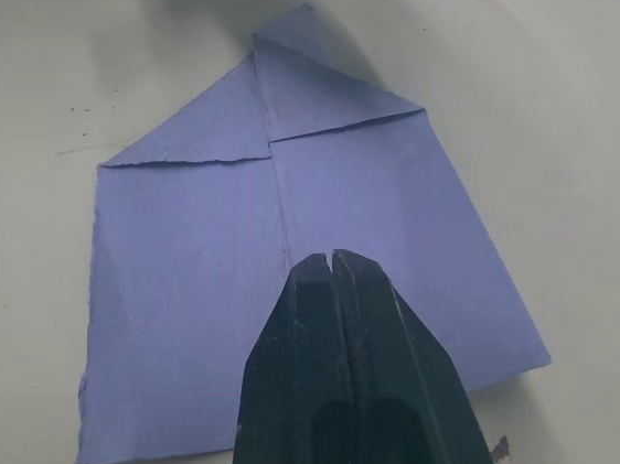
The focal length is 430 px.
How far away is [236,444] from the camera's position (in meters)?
0.057

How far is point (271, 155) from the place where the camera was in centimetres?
12.6

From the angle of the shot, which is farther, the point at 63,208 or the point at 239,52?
the point at 239,52

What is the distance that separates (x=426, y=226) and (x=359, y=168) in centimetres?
2.6

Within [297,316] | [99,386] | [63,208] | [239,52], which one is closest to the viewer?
[297,316]

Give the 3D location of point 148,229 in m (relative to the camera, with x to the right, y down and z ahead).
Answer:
(-0.042, -0.001, 0.110)

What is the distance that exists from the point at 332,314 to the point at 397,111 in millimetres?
90

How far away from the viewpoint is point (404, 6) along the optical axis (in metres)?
0.175

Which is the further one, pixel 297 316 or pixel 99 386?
pixel 99 386

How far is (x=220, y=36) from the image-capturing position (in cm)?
15.3

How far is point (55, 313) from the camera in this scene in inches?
4.05

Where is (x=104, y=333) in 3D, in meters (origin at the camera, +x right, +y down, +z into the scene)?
(-0.046, 0.023, 0.095)

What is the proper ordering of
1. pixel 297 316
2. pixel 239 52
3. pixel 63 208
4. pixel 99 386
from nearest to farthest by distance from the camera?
pixel 297 316
pixel 99 386
pixel 63 208
pixel 239 52

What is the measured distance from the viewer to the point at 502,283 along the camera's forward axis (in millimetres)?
111

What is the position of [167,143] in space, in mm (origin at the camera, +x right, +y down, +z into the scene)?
(-42, -26, 125)

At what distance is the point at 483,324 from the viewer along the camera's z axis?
103mm

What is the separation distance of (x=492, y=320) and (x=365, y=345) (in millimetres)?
54

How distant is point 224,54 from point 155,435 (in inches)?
4.76

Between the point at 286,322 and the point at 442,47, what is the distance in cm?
14.2

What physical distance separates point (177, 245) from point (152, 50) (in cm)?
8.1

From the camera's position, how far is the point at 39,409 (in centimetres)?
9.3

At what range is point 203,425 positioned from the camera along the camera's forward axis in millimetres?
89

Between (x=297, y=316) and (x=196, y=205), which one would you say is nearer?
(x=297, y=316)
